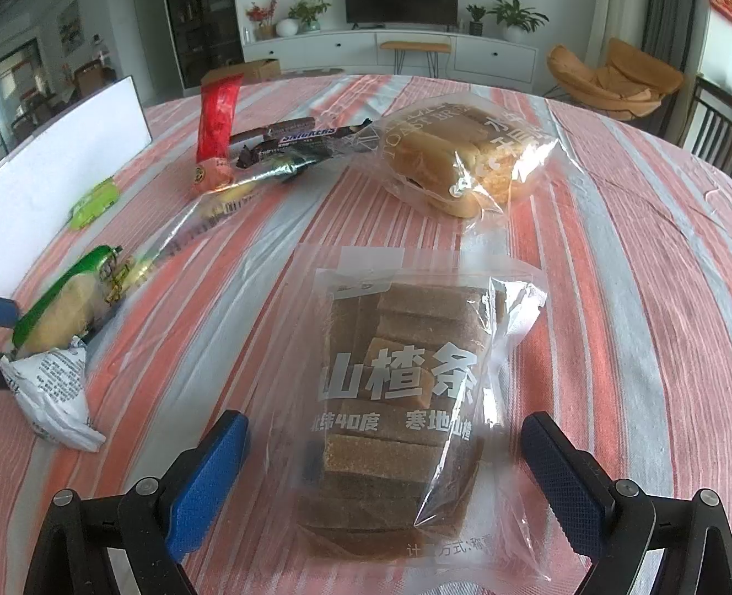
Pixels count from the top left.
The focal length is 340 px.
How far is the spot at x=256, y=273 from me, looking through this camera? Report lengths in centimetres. ~16.6 centimetres
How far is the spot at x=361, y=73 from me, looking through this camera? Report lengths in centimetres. ~223.1 centimetres
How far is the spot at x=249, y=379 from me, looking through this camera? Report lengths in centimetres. ~12.8 centimetres
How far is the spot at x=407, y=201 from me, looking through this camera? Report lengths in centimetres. ~18.5 centimetres
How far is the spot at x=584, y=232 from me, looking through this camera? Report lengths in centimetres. ~17.8 centimetres
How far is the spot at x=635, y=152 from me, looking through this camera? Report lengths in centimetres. ~27.8 centimetres
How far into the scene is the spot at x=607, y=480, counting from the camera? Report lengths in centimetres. ~6.0 centimetres
